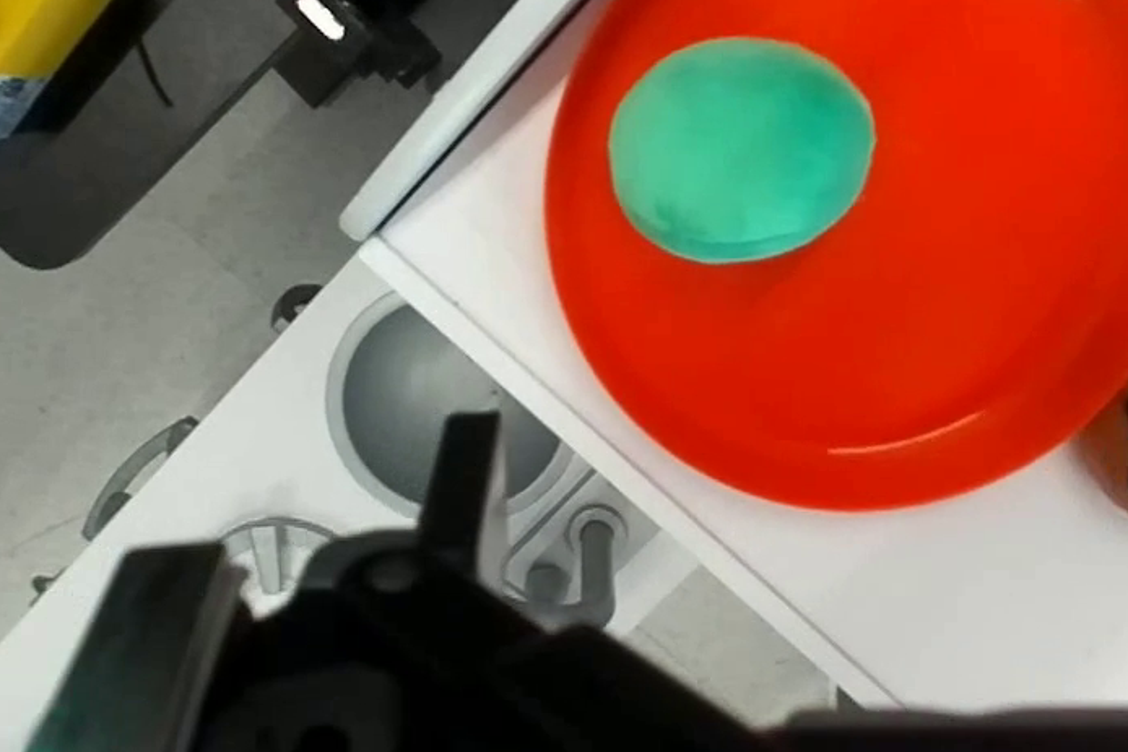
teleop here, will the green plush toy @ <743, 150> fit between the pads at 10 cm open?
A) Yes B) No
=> A) Yes
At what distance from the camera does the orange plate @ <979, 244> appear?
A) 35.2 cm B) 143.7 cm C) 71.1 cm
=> A) 35.2 cm
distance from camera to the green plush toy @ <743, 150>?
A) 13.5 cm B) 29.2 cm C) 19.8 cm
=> B) 29.2 cm
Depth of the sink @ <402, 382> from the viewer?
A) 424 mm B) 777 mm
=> B) 777 mm
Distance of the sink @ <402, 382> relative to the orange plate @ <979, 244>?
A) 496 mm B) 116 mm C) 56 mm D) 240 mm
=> A) 496 mm
